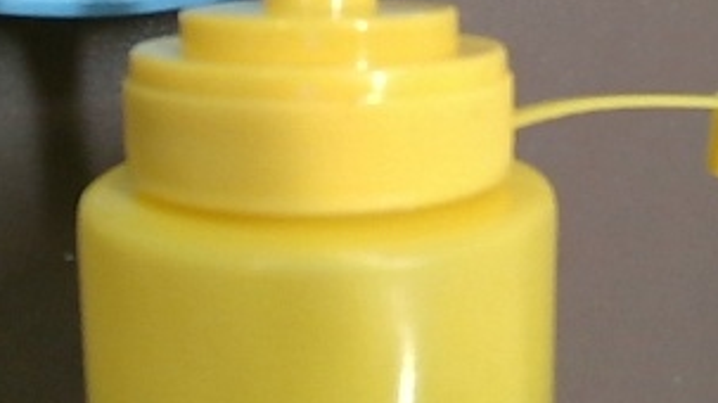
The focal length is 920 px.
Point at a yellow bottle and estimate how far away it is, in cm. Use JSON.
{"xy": [318, 235], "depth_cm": 8.1}
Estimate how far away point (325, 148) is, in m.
0.081
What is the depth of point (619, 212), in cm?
23.2
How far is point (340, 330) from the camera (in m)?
0.078
